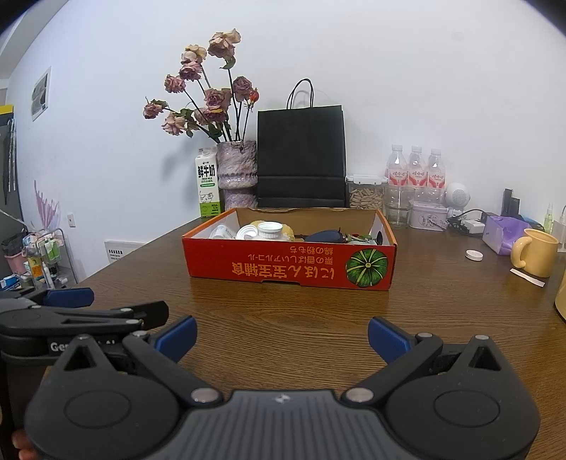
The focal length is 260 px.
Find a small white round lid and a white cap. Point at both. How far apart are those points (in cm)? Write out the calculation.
Small white round lid: pixel (472, 254), depth ≈ 44.7 cm
White cap: pixel (270, 230), depth ≈ 42.7 cm
Offset in the image plane ≈ 41.9 cm
Depth offset = 44.7 - 42.7 = 2.0 cm
Distance = √(offset in the image plane² + depth offset²) = √(41.9² + 2.0²) = 41.9 cm
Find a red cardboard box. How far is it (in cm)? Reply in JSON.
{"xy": [307, 264], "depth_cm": 37.4}
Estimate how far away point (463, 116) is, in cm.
59.8
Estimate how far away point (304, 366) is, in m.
0.243
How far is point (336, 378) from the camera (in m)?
0.224
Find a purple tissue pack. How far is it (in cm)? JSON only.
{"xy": [502, 232], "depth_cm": 44.4}
